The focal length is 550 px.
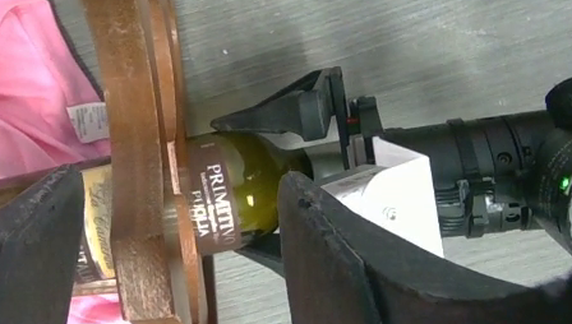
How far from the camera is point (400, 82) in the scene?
424 mm

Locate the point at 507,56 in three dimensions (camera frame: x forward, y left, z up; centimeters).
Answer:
(43.0, -15.9, 7.8)

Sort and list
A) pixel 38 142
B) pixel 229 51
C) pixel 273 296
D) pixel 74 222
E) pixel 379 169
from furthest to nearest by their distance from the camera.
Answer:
pixel 273 296 > pixel 229 51 > pixel 38 142 > pixel 379 169 > pixel 74 222

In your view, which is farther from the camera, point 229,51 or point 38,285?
point 229,51

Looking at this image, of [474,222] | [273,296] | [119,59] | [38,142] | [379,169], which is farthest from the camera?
[273,296]

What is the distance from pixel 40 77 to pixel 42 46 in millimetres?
22

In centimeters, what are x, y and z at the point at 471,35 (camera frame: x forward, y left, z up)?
(42.1, -13.2, 9.3)

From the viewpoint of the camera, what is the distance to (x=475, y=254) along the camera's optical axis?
1.545 ft

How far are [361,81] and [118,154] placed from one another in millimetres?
284

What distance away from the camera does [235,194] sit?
318 millimetres

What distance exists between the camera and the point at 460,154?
0.895 feet

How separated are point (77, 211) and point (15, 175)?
276mm

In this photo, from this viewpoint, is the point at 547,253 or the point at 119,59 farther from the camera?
the point at 547,253

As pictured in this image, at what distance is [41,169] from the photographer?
36.8 centimetres

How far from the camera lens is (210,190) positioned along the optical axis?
31.3cm

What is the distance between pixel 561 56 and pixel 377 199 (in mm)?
300

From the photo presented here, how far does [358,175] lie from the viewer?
0.706ft

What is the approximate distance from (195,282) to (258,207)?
0.198ft

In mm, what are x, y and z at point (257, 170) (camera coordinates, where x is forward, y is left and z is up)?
(326, 18, -4)

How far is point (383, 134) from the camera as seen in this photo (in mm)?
274

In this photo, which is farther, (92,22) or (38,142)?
(38,142)

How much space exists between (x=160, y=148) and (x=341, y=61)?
0.27 metres

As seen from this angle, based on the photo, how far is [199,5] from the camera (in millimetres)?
385
